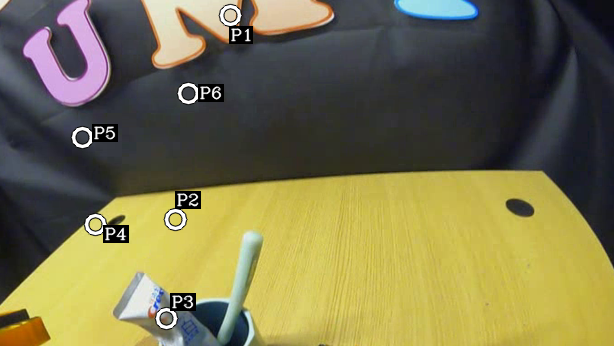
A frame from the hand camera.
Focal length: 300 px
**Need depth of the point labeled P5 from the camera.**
Around 566 millimetres.

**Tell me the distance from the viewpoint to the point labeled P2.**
That's 499 millimetres.

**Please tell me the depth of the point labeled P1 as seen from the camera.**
Somewhere near 465 millimetres.

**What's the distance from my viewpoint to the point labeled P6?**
About 537 millimetres.

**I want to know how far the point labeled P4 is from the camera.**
Looks like 562 millimetres.

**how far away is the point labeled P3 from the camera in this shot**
Estimated at 117 millimetres.

